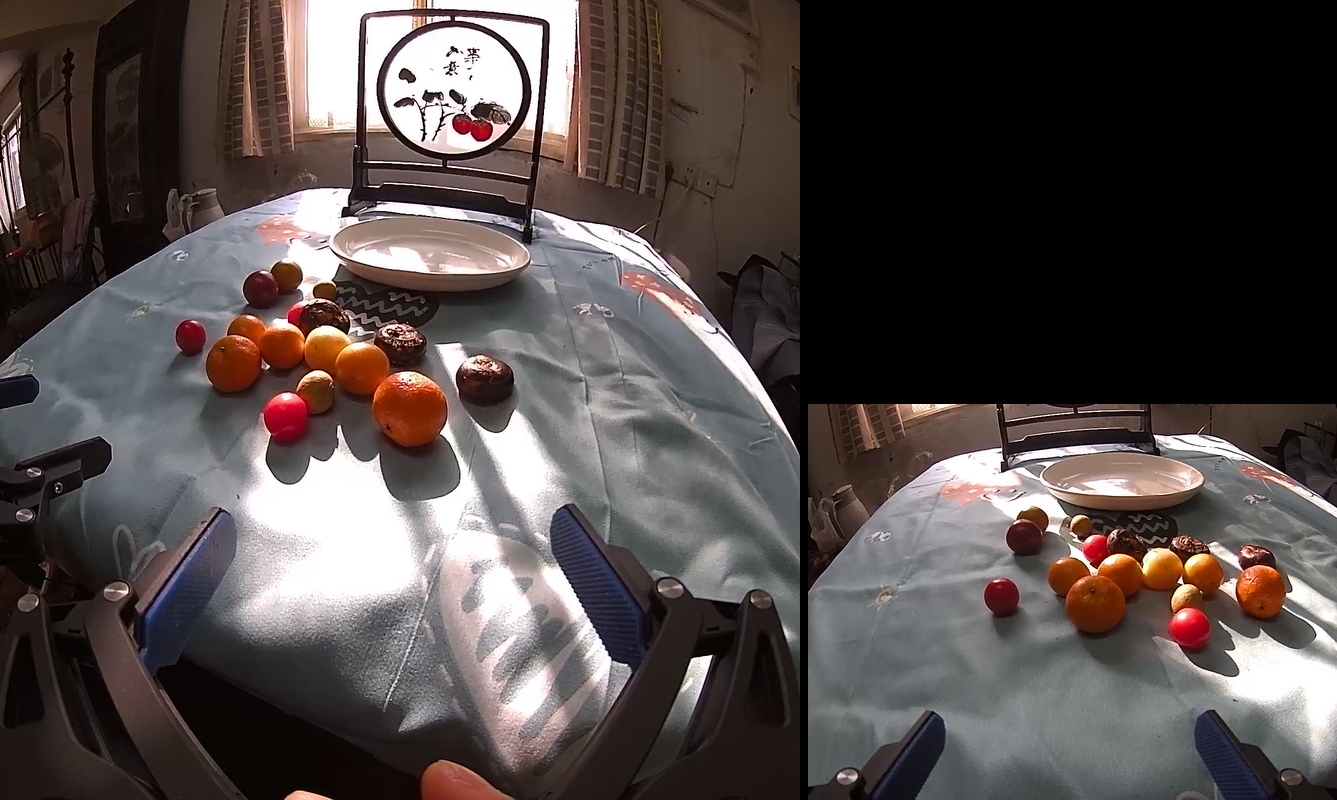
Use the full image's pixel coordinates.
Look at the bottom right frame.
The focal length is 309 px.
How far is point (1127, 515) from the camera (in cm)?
37.9
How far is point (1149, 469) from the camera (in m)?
0.502
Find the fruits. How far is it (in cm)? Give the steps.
Location: (1139, 581)
Endpoints: (1105, 559), (1142, 586)
Span in the image = sqrt((1142 - 1105)^2 + (586 - 559)^2) = 46 px
Physical span ≈ 3.8 cm
Depth = focal length * physical span / span in the image = 309 * 3.8 / 46 = 25.5 cm
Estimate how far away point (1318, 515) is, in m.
0.369
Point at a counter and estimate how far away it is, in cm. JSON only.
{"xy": [1069, 708], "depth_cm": 18.7}
